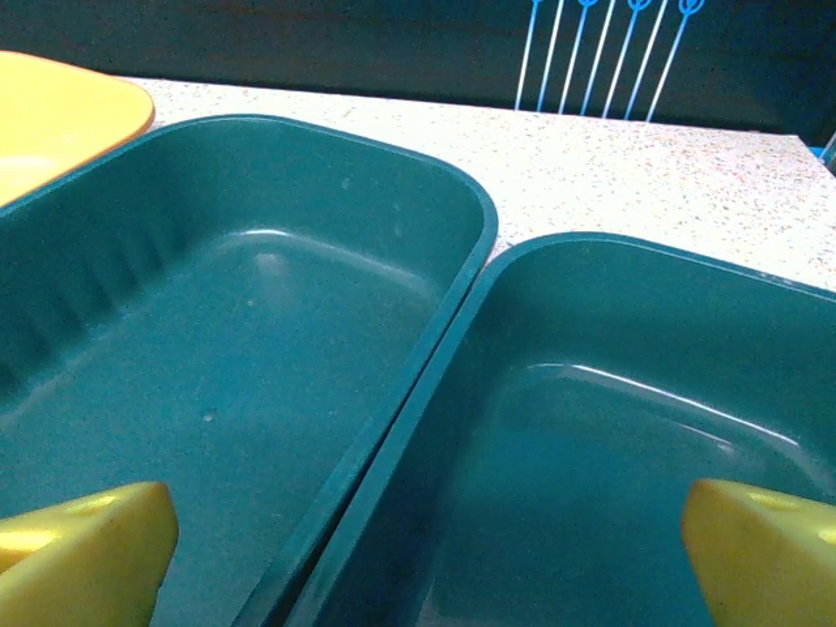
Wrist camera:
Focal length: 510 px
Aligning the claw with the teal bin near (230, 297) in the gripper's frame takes 93 mm left and 27 mm down.
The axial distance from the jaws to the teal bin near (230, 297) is 156 mm.
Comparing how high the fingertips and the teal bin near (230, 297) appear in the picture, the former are lower.
